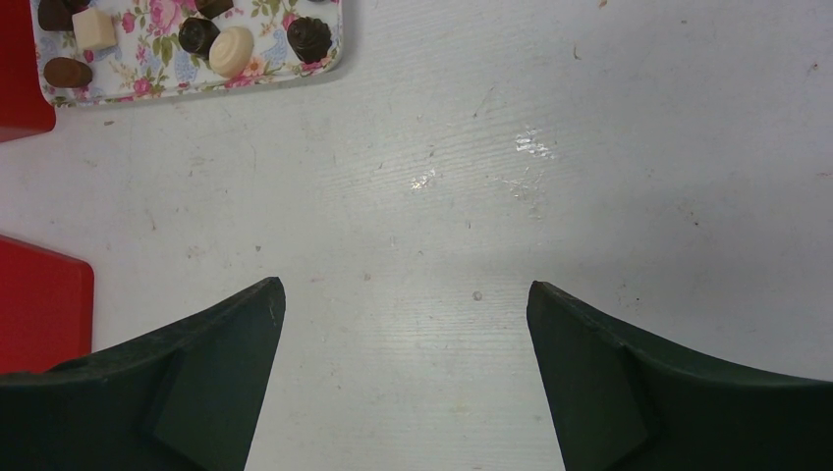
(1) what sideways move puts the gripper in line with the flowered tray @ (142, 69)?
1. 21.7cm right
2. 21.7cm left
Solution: 2. 21.7cm left
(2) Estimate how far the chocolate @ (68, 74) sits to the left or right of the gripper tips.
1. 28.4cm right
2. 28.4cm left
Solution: 2. 28.4cm left
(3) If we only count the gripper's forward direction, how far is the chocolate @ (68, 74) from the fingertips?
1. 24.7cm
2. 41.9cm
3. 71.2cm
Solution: 1. 24.7cm
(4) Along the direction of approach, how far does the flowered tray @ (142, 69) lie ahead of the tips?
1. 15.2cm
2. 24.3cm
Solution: 2. 24.3cm
